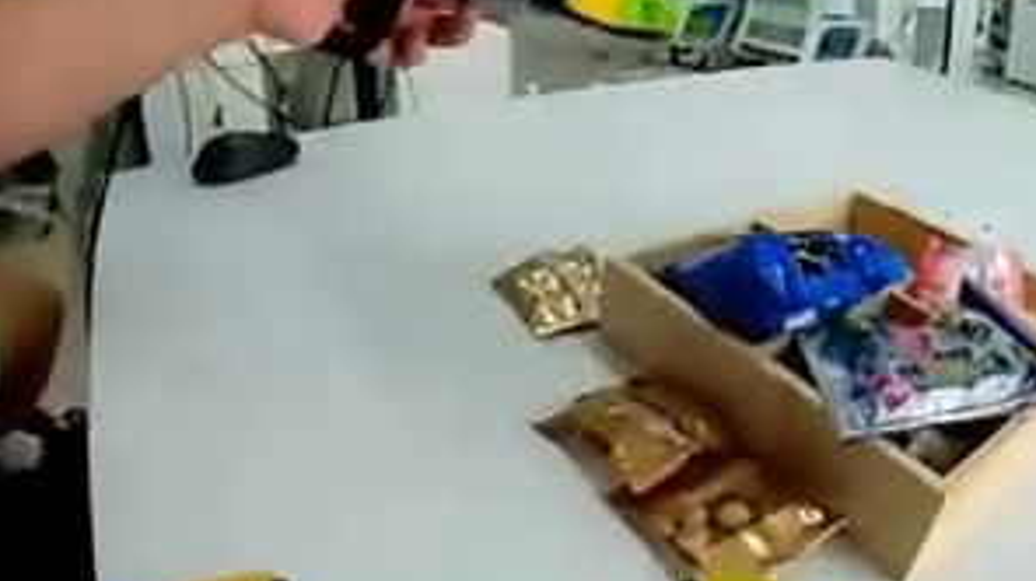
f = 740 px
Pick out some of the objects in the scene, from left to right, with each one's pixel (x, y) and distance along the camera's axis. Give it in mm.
- black computer mouse: [229, 155], 614 mm
- gold snack packet: [558, 292], 404 mm
- gold snack packet: [621, 439], 279 mm
- gold snack packet: [726, 512], 244 mm
- blue snack bag: [764, 285], 274 mm
- pink candy packet: [939, 271], 302 mm

